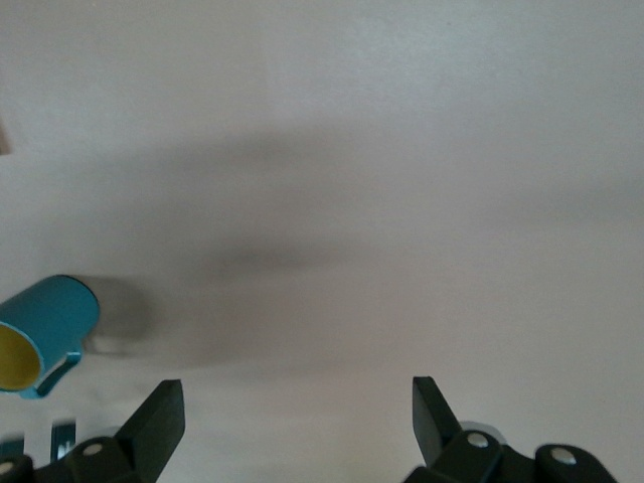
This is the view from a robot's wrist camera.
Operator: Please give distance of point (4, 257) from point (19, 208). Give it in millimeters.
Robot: 64 millimetres
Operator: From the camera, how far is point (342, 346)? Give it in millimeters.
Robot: 440 millimetres
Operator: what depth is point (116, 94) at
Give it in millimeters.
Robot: 353 millimetres
